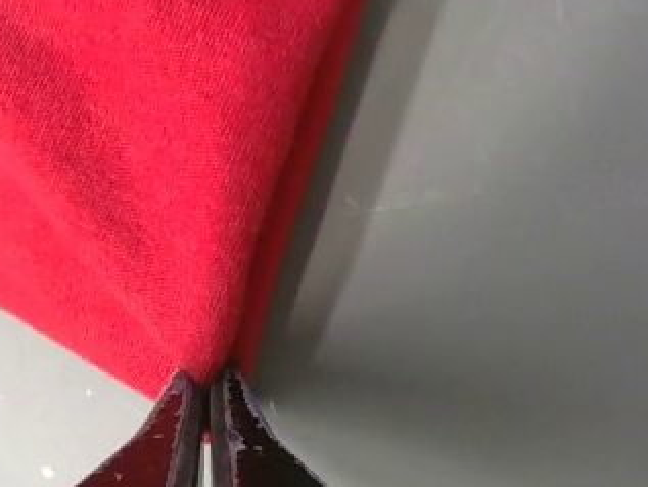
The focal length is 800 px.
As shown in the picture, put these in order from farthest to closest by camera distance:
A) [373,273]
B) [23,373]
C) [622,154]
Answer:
[23,373] > [373,273] > [622,154]

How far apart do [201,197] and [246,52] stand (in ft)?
0.082

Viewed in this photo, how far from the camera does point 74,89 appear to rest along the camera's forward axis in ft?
0.446

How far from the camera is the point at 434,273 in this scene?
120 millimetres

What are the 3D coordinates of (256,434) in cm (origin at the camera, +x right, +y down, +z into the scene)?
(-0.9, 2.6, 10.9)

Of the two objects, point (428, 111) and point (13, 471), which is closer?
point (428, 111)

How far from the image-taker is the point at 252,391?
146mm

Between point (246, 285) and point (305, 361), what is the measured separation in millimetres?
17

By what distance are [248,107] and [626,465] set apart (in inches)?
2.88

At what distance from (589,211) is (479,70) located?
2.3 centimetres

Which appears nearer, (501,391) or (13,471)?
(501,391)

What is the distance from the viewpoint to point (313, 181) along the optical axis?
0.127m

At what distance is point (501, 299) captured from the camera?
116mm

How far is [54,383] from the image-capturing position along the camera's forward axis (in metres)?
0.178

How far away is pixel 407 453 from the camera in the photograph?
132mm

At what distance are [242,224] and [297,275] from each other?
1.4 cm

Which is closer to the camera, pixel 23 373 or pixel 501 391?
pixel 501 391

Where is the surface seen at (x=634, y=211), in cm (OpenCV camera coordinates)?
(3.8, -0.4, 10.4)

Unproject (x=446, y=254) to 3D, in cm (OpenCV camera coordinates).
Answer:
(1.7, 0.2, 11.9)

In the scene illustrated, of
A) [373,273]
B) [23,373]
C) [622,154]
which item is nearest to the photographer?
[622,154]

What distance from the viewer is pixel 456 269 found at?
11.9 cm

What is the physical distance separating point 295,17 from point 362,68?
0.49 inches

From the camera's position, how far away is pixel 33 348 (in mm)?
178
